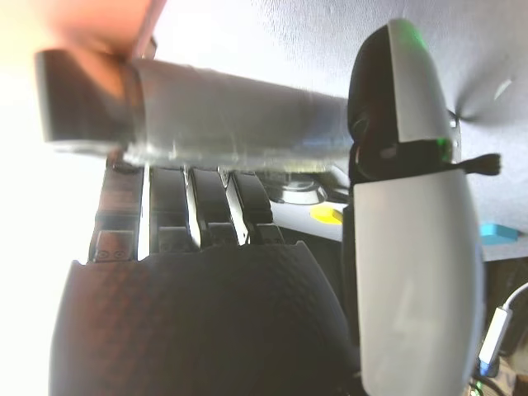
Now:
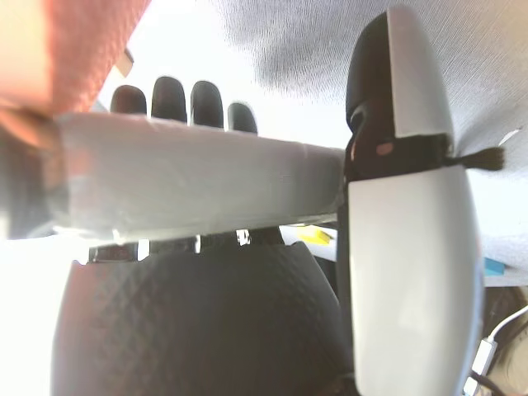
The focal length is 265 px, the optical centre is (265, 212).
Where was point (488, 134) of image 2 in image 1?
[484, 87]
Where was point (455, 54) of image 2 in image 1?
[444, 10]
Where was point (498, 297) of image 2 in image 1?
[515, 268]
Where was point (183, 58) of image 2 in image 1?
[201, 39]
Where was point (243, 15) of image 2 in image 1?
out of view
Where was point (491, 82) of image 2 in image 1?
[479, 35]
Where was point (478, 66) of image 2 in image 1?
[465, 20]
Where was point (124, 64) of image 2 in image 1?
[149, 50]
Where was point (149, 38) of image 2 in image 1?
[171, 22]
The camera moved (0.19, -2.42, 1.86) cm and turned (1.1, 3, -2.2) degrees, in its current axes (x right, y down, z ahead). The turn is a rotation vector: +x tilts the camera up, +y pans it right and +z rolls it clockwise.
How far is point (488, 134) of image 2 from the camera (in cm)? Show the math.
In image 1: (484, 87)
Lens distortion: too large to triangulate
Depth by eye ~ 14.3 cm
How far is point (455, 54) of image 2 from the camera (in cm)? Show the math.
In image 1: (444, 10)
Lens distortion: too large to triangulate
Depth by eye ~ 10.9 cm
